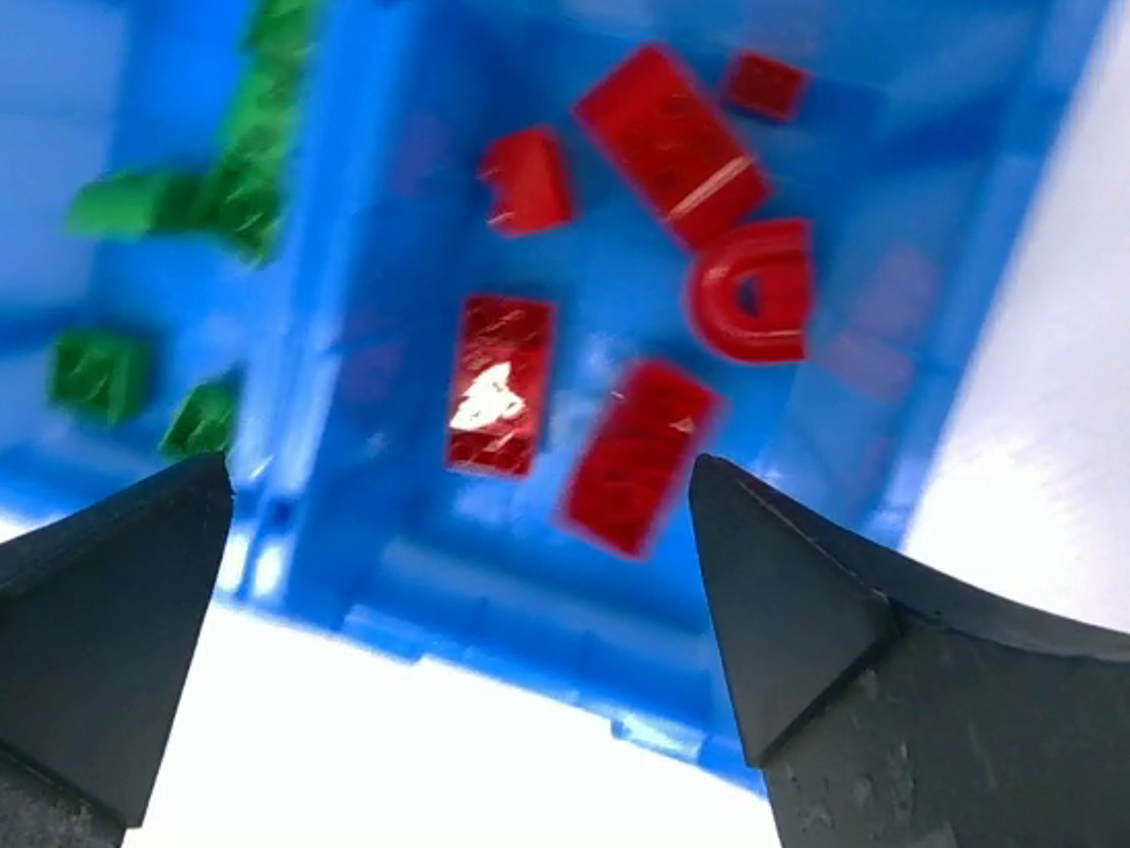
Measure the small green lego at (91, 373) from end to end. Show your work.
Real size ≈ 3.8 cm
Edge pixels: (51, 365), (148, 385)
Apparent size = √((148 − 51)² + (385 − 365)²) = 99 px
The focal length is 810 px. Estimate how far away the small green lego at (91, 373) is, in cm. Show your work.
Depth = focal length × real size / apparent size = 810 × 3.8 / 99 = 31.1 cm
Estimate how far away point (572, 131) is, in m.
0.285
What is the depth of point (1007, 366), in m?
0.274
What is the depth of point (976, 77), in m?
0.188
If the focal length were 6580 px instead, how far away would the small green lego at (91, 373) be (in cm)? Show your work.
Depth = focal length × real size / apparent size = 6580 × 3.8 / 99 = 252.6 cm
